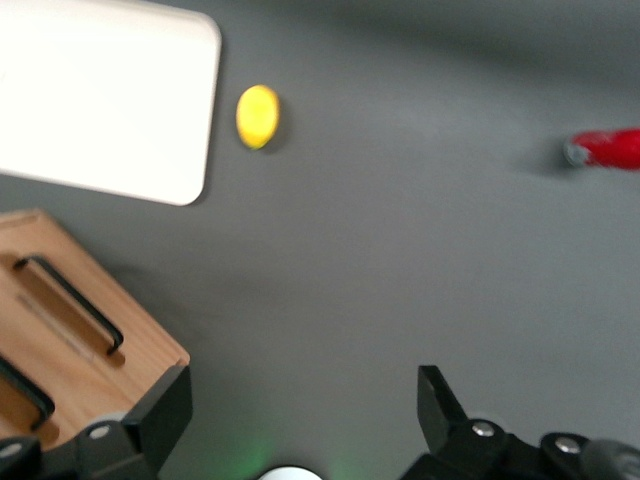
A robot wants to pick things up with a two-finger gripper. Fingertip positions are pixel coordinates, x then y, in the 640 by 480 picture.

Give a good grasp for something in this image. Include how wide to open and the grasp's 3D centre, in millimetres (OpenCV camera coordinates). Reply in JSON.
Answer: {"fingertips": [[235, 117], [286, 118]], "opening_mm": 74, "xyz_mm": [-92, -176, 554]}

